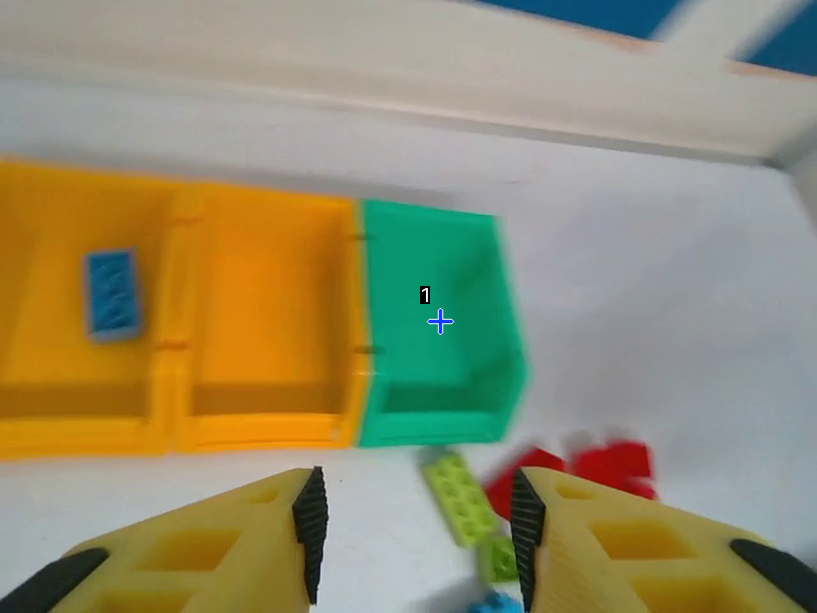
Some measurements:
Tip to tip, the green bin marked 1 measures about 19 cm.
